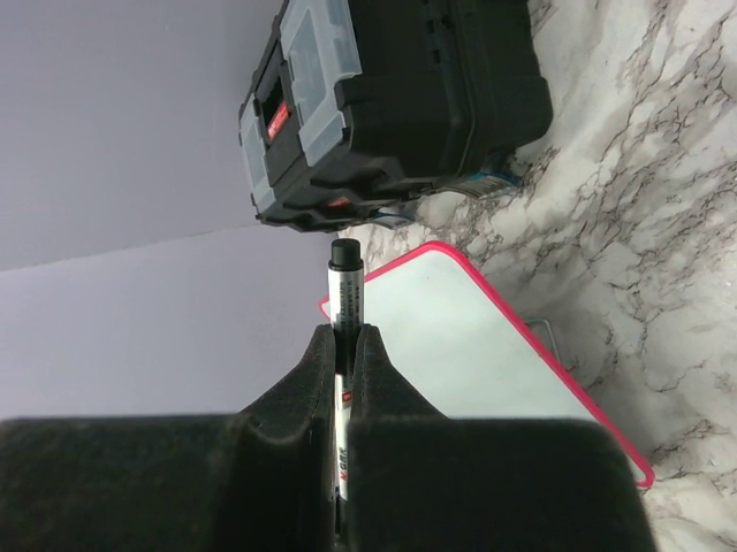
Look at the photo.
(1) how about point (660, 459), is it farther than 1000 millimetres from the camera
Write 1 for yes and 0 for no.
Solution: 0
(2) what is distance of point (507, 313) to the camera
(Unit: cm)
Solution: 33.7 centimetres
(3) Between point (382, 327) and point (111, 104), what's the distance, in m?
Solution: 0.473 metres
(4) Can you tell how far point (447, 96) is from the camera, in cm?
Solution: 35.8 centimetres
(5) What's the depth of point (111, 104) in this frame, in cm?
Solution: 60.2 centimetres
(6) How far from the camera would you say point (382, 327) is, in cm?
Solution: 52.4 centimetres
